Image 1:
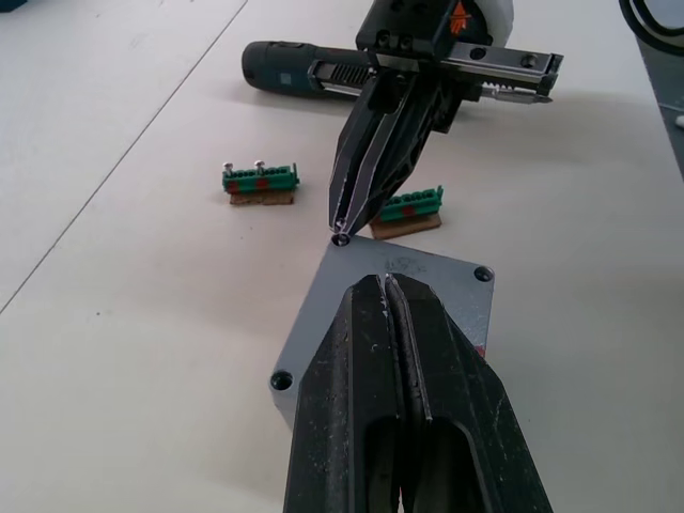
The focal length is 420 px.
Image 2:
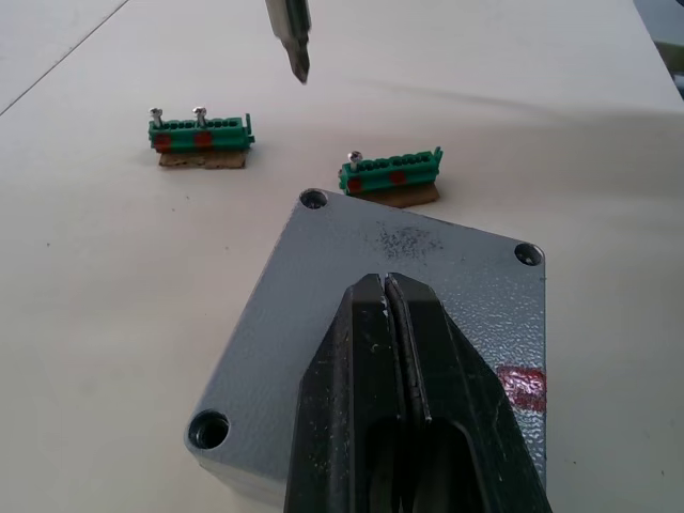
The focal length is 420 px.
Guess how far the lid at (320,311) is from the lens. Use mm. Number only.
103
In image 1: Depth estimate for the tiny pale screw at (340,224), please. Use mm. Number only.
172
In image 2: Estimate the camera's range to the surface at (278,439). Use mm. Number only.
85
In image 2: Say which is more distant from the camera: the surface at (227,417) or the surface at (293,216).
surface at (293,216)
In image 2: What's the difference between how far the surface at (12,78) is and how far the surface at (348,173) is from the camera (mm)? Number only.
53
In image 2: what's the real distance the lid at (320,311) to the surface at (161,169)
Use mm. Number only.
146
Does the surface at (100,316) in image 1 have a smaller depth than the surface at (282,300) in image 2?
no
